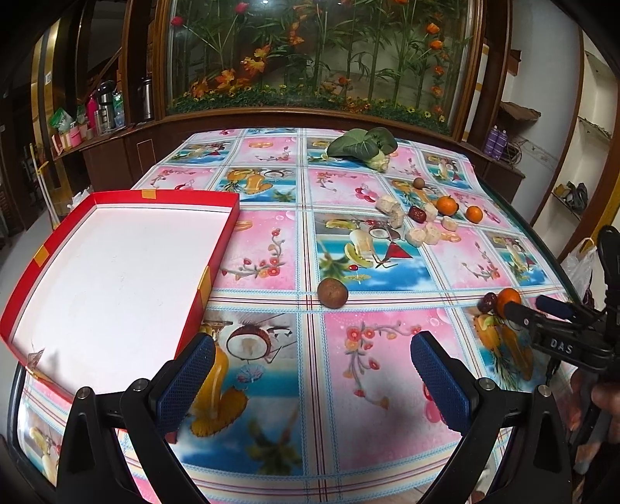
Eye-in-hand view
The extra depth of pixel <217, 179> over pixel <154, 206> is 4 inches.
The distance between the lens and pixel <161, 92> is 34 inches.
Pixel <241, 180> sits 14 inches from the camera.
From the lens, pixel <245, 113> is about 40 inches away.
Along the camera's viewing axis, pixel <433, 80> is 38 inches out.
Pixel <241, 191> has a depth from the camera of 13 inches.
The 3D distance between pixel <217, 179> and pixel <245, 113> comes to 37 inches.
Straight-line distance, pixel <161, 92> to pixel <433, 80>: 63 inches.
